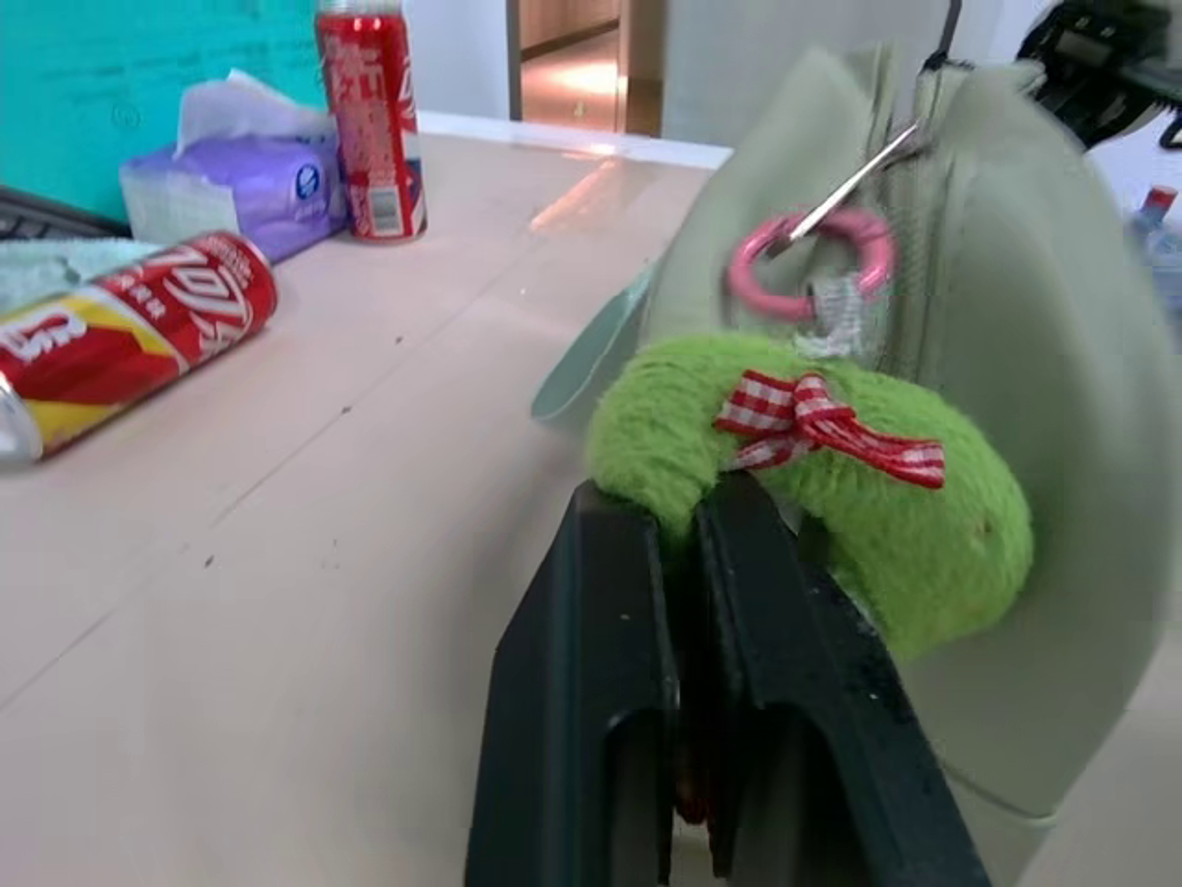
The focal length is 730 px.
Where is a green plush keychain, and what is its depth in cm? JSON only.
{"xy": [920, 509], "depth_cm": 8.2}
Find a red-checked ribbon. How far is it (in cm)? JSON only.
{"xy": [789, 416], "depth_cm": 8.4}
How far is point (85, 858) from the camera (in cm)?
17.3
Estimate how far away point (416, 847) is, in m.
0.179
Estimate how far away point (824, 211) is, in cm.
12.2
